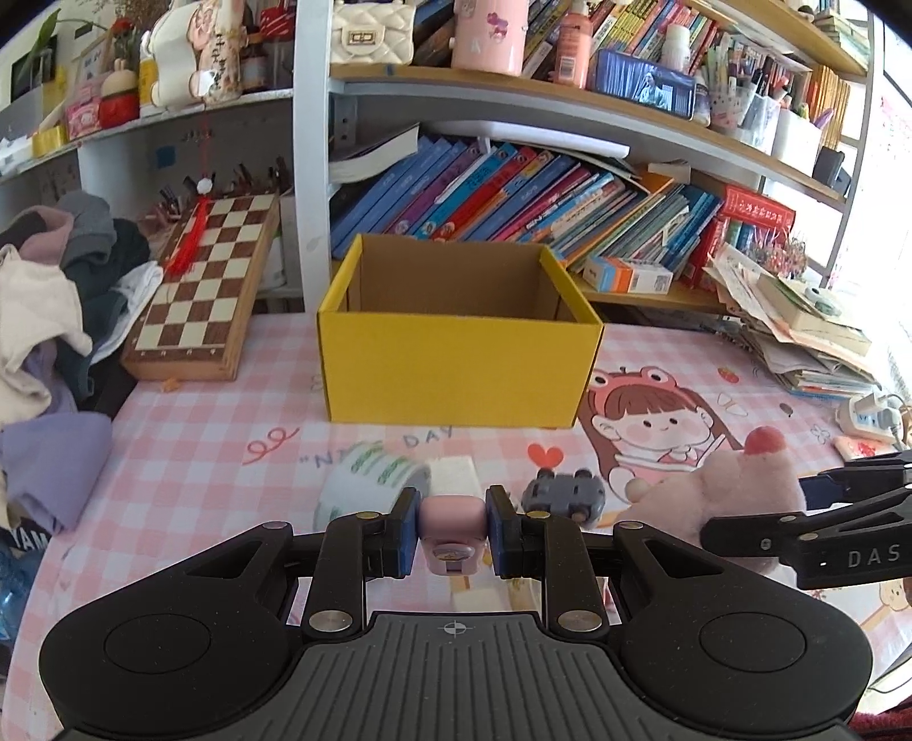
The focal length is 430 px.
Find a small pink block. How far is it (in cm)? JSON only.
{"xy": [452, 519], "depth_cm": 12.8}
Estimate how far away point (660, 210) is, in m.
0.60
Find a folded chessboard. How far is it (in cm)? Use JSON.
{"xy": [210, 290], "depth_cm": 42.5}
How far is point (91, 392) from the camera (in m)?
0.33
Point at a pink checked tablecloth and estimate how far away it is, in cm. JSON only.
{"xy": [188, 456], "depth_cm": 33.9}
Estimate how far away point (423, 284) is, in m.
0.54
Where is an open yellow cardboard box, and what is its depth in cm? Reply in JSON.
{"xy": [456, 337], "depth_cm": 34.3}
